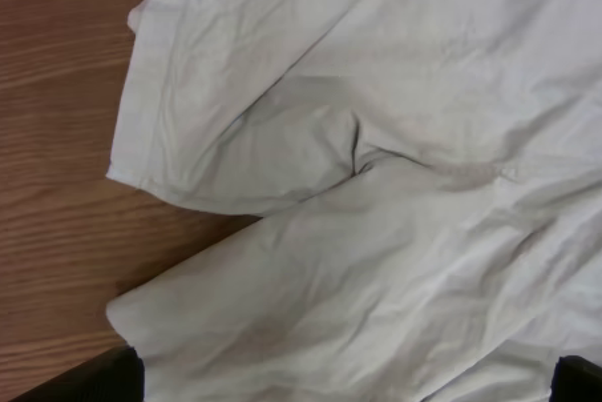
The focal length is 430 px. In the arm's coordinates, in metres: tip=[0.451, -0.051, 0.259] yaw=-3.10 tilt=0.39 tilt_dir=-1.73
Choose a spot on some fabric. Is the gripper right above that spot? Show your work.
Fabric: pixel (488, 156)
Spot straight below the gripper: (322, 235)
Offset right in the image ≈ 0.141 m
Offset up in the image ≈ 0.067 m
Image right, in the arm's axes = (cos(yaw), sin(yaw)) = (cos(-3.10), sin(-3.10)) = (-0.999, -0.042)
Image up, in the arm's axes = (-sin(yaw), cos(yaw)) = (0.042, -0.999)
Move = offset right · image right + offset up · image up = 0.141 · (-0.999, -0.042) + 0.067 · (0.042, -0.999) = (-0.138, -0.073) m
New position = tip + move = (0.451, -0.051) + (-0.138, -0.073) = (0.313, -0.124) m
Distance to move = √((-0.138)² + (-0.073)²) = 0.156 m
Lined up (within 0.02 m)? 0.156 ≥ 0.02, so no
